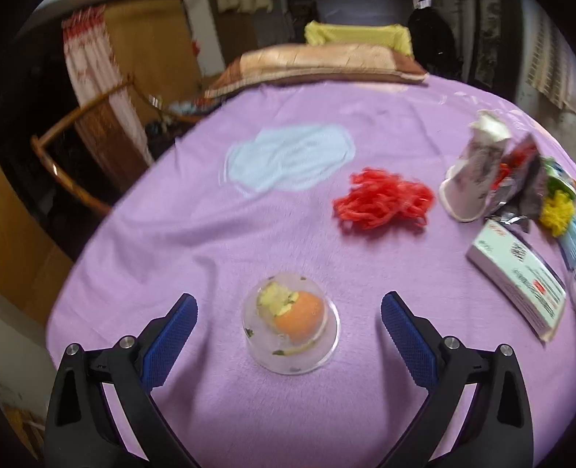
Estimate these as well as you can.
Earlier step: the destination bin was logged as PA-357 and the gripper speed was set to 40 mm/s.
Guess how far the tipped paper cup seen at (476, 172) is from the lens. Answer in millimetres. 120
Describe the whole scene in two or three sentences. A gripper with two dark fingers is held over a surface covered in purple cloth. A round, pale container sits between the fingers, with a crumpled red item, a pale cup and a grey box-like item farther back. More clutter is at the right edge, and part of a wooden chair shows on the left.
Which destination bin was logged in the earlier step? PA-357
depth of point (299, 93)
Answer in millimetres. 410
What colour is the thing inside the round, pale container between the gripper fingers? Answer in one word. Orange
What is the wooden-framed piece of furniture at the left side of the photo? A chair
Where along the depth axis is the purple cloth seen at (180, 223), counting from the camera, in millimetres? 188
